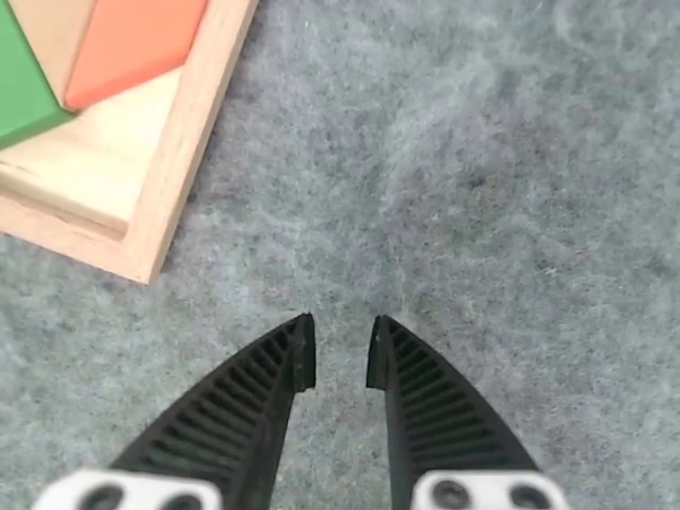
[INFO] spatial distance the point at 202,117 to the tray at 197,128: 3 mm
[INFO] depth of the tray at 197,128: 130 mm
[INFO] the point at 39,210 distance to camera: 132 mm
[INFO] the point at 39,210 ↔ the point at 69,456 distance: 76 mm
